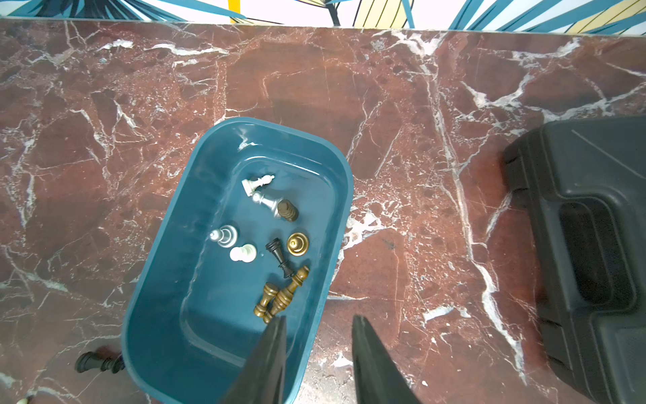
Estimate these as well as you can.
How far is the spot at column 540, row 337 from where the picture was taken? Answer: 23.7cm
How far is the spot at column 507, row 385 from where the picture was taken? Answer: 23.1cm
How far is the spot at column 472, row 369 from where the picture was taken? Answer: 23.5cm
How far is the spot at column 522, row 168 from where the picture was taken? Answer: 23.9cm
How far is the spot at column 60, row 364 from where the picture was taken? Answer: 26.1cm
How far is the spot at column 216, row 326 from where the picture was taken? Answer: 25.4cm
